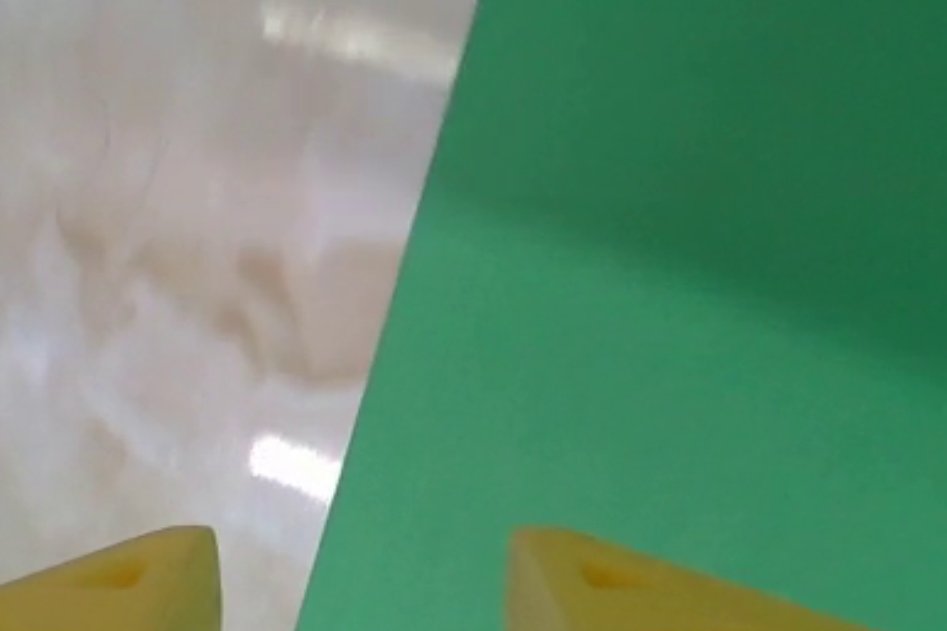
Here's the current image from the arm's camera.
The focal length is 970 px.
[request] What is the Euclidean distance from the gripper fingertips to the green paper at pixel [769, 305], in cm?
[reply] 6.6
